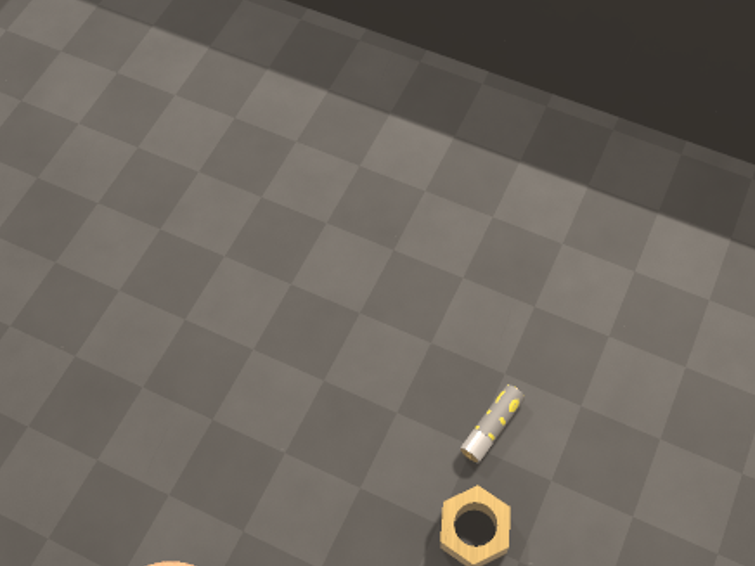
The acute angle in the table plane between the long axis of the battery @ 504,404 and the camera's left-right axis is 52 deg.
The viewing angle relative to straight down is 26 deg.
